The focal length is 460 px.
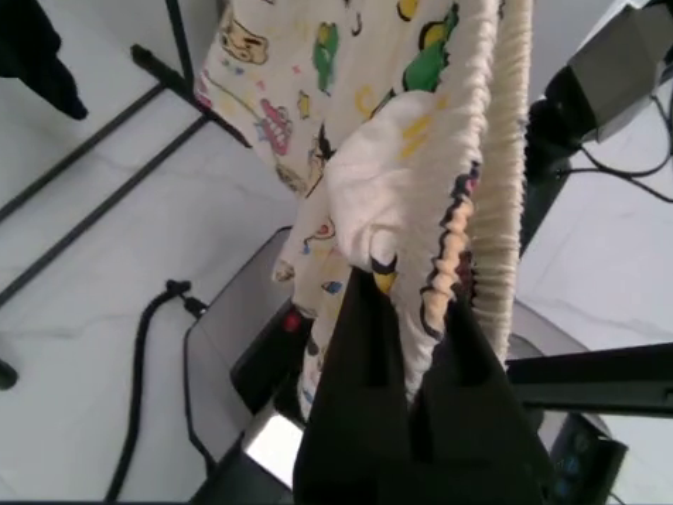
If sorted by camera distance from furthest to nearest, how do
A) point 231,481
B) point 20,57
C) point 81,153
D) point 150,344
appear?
point 81,153 → point 150,344 → point 20,57 → point 231,481

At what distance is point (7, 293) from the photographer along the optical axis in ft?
3.09

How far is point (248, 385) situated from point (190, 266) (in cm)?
40.7

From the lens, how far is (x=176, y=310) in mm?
976

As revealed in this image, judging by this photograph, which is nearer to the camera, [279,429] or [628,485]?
[279,429]

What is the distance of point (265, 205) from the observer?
109.5cm

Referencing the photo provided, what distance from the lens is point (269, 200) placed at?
110.2cm

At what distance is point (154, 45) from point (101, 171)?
388 mm

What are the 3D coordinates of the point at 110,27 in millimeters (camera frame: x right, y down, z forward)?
(-584, -585, 1215)

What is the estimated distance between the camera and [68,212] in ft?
3.35

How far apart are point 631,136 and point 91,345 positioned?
4.936 ft

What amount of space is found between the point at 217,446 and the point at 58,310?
0.51 meters

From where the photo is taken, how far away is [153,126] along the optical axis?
112.9cm

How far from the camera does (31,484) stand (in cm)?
82.6

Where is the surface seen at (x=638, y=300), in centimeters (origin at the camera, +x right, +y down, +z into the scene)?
(76.9, 12.3, 113.3)

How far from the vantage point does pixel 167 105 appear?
115.6 cm

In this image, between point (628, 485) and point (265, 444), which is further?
point (628, 485)

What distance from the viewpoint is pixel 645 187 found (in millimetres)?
1275

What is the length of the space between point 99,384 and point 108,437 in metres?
0.10

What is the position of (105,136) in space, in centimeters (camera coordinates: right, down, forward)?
(-53.9, -27.1, 109.7)

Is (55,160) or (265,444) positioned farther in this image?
(55,160)

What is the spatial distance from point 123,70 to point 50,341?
683 millimetres

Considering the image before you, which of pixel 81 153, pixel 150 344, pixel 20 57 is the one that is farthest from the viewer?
pixel 81 153
